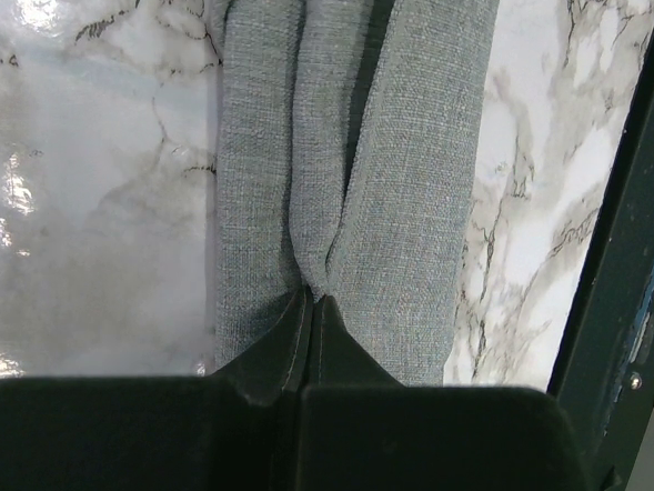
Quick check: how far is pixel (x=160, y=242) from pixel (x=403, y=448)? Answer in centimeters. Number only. 11.3
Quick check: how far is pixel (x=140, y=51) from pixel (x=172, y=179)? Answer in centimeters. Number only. 3.4
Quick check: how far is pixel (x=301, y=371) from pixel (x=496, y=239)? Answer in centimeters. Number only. 14.5
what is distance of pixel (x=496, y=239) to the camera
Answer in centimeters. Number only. 19.8
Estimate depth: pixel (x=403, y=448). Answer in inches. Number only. 1.2
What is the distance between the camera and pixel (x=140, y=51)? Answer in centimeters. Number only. 11.5
